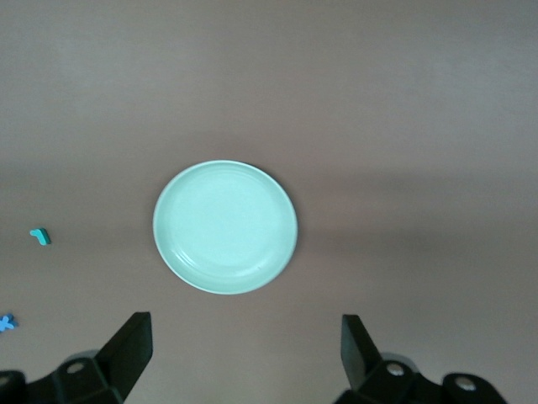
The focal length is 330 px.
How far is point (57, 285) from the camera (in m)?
0.502
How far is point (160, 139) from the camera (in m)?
0.444
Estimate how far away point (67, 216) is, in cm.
47.2
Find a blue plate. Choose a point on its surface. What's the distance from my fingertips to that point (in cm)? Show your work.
Where the fingertips would meet: at (249, 321), depth ≈ 16.4 cm
Blue plate: at (224, 219), depth ≈ 47.0 cm
Forward = object depth - fingertip depth = 47.0 - 16.4 = 30.6 cm
Right of the fingertips ≈ -5.6 cm
Down from the fingertips ≈ -3.7 cm
Distance = √(forward² + right² + down²) = √(30.6² + (-5.6)² + (-3.7)²) = 31.3 cm
